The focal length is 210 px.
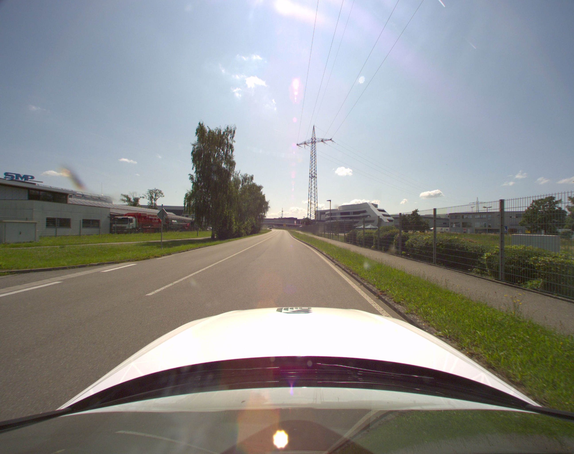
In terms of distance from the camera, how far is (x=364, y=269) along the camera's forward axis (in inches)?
260

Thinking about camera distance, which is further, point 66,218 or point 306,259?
point 66,218

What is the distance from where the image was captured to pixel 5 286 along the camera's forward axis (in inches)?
237

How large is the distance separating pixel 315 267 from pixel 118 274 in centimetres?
703

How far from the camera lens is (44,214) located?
25705 millimetres

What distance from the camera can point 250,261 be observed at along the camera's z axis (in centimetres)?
985

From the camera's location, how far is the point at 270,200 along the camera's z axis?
70.5 m

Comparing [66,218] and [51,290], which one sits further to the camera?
[66,218]

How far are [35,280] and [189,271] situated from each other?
435 centimetres

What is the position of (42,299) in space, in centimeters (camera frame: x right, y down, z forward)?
(-568, 166, 491)

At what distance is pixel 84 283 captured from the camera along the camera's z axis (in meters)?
6.25

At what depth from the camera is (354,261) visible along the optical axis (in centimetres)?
790

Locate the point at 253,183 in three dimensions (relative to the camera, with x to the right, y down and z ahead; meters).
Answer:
(-10.22, -11.33, 58.87)

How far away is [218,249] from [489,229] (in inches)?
595

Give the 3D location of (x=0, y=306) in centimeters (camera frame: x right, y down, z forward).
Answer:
(-596, 164, 441)

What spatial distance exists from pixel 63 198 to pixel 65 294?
1686 inches

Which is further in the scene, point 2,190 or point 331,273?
point 2,190

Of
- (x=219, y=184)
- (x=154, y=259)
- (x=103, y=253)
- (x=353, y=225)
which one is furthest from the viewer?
(x=219, y=184)

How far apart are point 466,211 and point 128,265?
506 inches

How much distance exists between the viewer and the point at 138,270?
26.9 ft

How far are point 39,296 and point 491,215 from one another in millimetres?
11540

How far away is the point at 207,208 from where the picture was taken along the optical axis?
28.0 meters

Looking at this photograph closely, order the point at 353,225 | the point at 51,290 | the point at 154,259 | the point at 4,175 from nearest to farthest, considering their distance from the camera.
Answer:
the point at 51,290 → the point at 154,259 → the point at 353,225 → the point at 4,175
